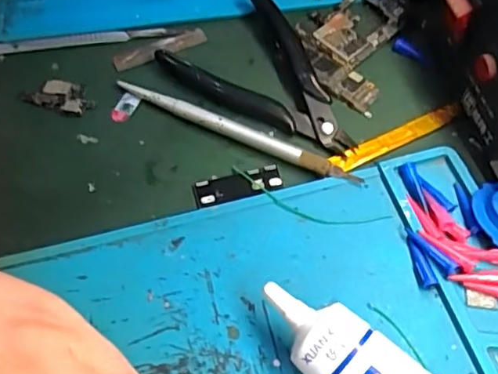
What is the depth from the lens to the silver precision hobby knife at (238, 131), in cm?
30.7
